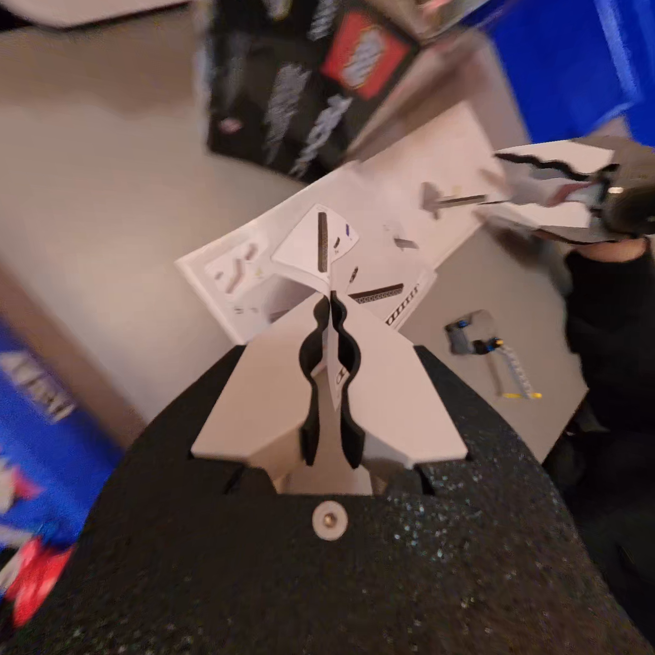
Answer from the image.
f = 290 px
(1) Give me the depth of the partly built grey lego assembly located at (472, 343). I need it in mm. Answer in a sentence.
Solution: Relative to the camera, the partly built grey lego assembly located at (472, 343) sits at a depth of 285 mm.
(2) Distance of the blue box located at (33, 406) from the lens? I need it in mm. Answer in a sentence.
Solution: The blue box located at (33, 406) appears at a camera distance of 132 mm.
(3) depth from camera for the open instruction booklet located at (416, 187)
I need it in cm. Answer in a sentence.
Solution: From the lens, the open instruction booklet located at (416, 187) is about 29.7 cm away.
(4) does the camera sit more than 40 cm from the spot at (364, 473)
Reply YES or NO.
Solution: NO.
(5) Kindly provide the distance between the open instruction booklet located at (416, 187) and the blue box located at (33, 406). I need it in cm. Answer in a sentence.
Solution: The blue box located at (33, 406) lies at a distance from the open instruction booklet located at (416, 187) of about 33.3 cm.
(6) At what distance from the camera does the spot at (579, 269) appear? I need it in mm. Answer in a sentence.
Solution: The spot at (579, 269) lies at roughly 363 mm from the camera.
